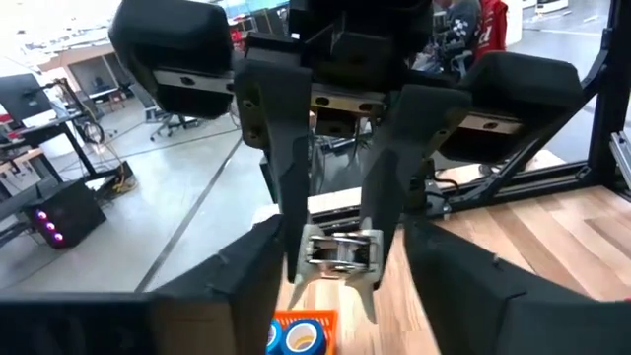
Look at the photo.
The spot at 44,96 or the silvery staple remover at 339,250: which one is nearer the camera?
The silvery staple remover at 339,250 is nearer.
In terms of distance to the camera, which is greater: the spot at 185,153 or the spot at 407,58?
The spot at 185,153 sits farther back.
Camera-wise, the spot at 168,152 or the spot at 123,223, which is closer?
The spot at 123,223 sits closer.
In terms of depth, which comes first from the camera: the spot at 389,196 or the spot at 191,135?
That's the spot at 389,196.
